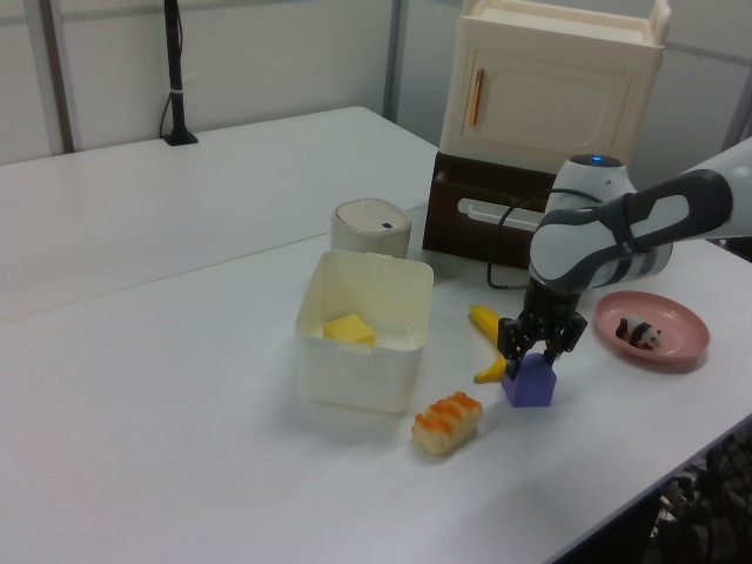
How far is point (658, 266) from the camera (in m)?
0.876
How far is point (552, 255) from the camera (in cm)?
83.0
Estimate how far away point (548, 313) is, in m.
1.006
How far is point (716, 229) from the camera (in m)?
0.698
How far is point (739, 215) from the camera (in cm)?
68.1
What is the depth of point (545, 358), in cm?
110.8
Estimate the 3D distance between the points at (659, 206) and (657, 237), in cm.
3.3
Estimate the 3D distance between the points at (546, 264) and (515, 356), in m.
0.257
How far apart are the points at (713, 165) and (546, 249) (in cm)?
20.5
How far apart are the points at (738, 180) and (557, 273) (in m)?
0.221
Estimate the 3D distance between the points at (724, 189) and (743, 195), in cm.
1.7
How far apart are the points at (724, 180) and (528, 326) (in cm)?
40.2
